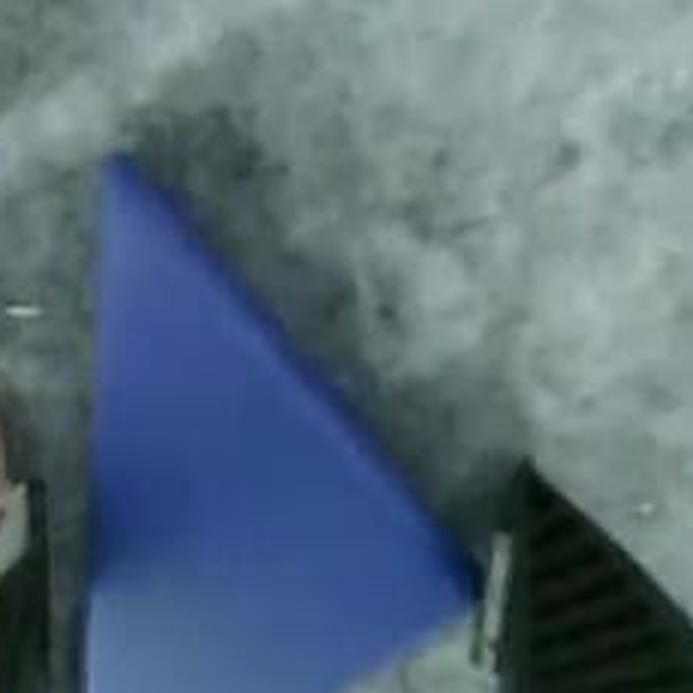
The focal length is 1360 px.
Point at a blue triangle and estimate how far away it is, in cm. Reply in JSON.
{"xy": [227, 504], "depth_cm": 11.6}
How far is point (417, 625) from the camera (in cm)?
11.7
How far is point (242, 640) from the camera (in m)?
0.120
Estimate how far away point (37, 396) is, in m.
0.116
